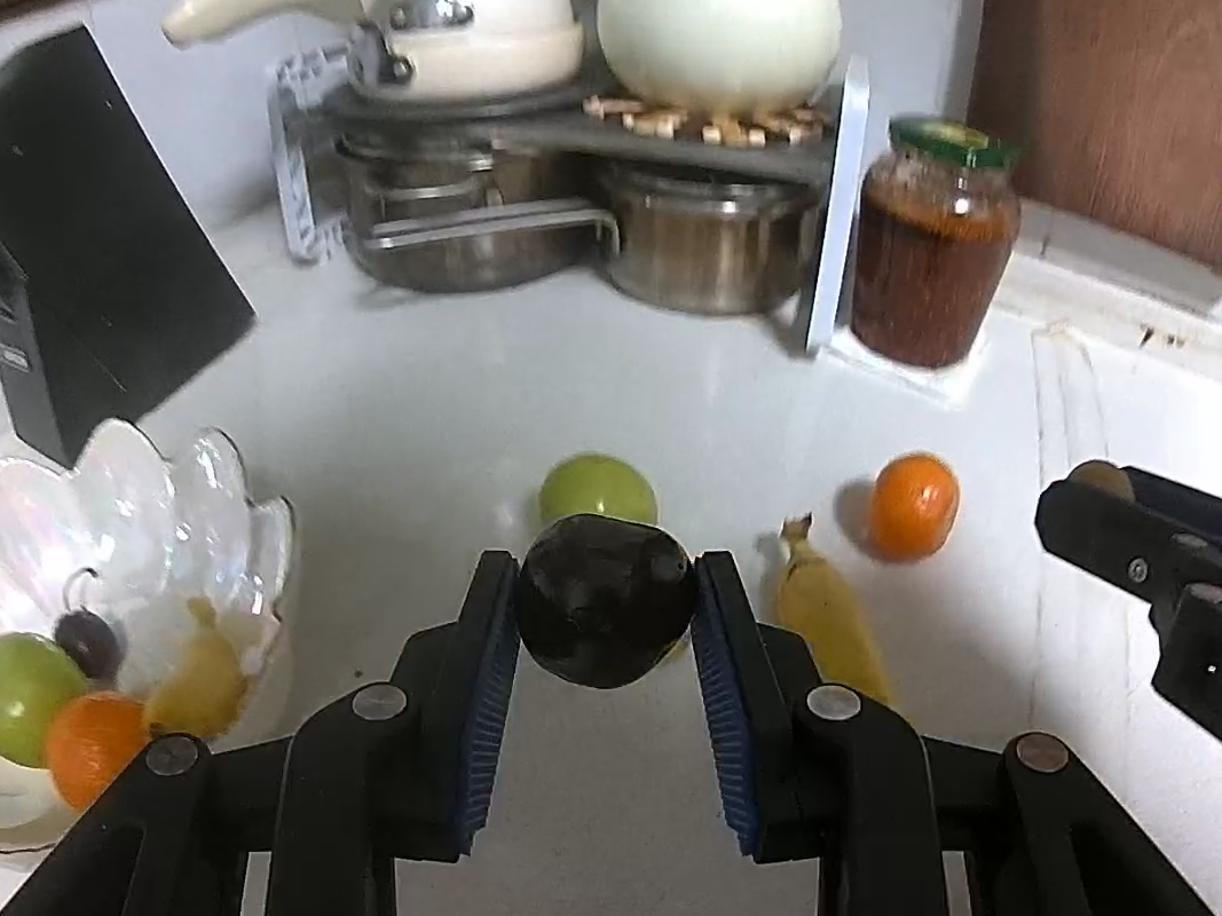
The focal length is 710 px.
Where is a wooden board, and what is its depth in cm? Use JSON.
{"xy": [1152, 40], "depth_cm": 32.1}
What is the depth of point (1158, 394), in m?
0.401
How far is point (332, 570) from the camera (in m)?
0.283
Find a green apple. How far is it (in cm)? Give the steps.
Pixel: (599, 490)
Opposite edges: (537, 492), (651, 487)
Size in the image = sqrt((651 - 537)^2 + (492 - 487)^2) = 114 px
Actual size: about 4.5 cm
Distance from the camera = focal length * actual size / size in the image = 710 * 4.5 / 114 = 28.0 cm
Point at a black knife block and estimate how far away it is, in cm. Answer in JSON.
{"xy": [76, 235], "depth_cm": 28.5}
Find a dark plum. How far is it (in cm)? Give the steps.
Pixel: (605, 601)
Opposite edges: (584, 686), (625, 519)
Size in the image = sqrt((625 - 584)^2 + (686 - 519)^2) = 172 px
Actual size: about 2.8 cm
Distance from the camera = focal length * actual size / size in the image = 710 * 2.8 / 172 = 11.6 cm
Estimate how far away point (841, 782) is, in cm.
6.3
